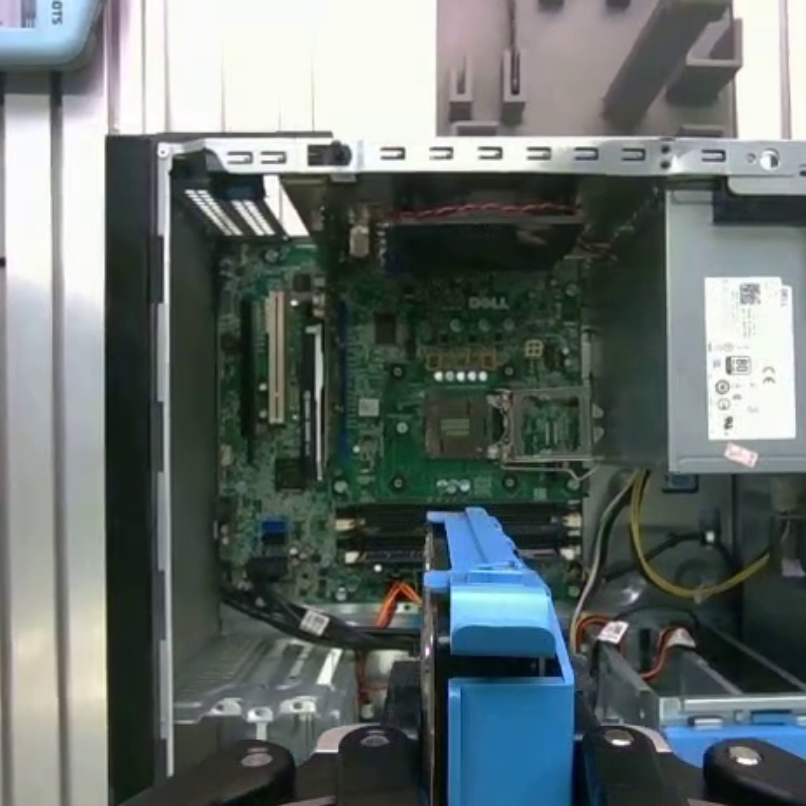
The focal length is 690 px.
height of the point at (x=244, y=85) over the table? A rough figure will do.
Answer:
It's 0 cm up.
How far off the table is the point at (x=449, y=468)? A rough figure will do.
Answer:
It's 2 cm up.
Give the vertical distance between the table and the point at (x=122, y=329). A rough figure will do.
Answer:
It's 18 cm up.
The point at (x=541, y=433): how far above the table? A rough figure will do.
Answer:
Its height is 2 cm.
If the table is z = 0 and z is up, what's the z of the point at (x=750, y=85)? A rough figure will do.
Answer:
It's 0 cm up.
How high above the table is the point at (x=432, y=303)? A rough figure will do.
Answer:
It's 2 cm up.
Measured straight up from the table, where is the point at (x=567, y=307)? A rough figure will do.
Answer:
Its height is 2 cm.
